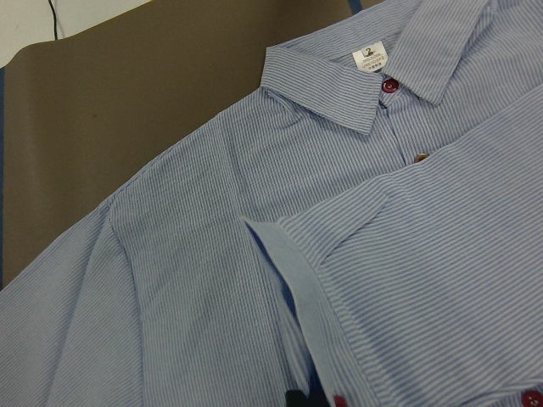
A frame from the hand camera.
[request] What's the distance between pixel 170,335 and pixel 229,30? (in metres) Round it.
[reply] about 0.29 metres
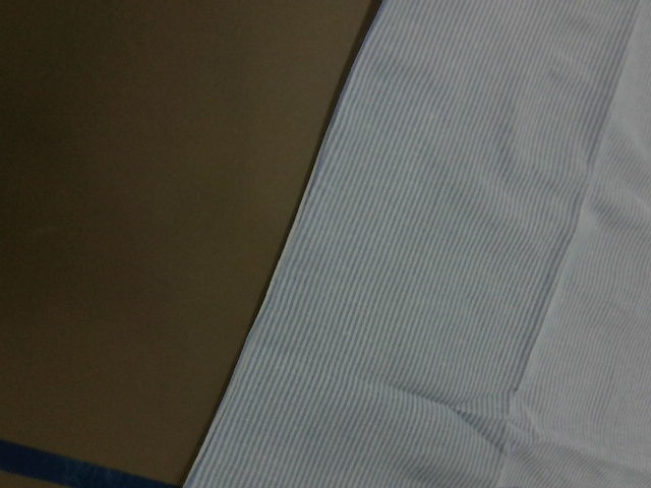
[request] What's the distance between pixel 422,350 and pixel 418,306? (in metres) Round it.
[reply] about 0.02 metres
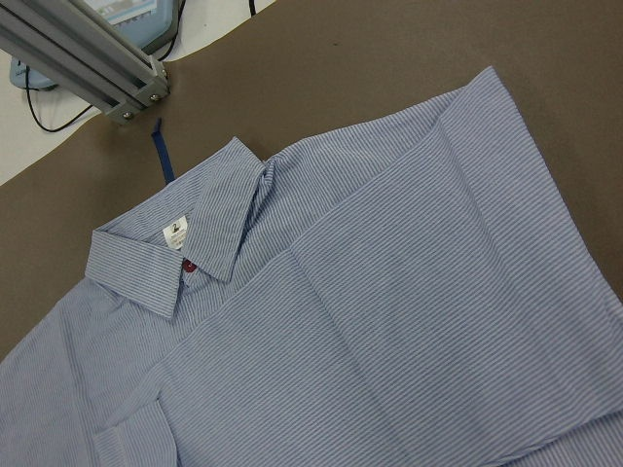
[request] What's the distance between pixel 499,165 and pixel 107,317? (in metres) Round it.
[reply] about 0.34 metres
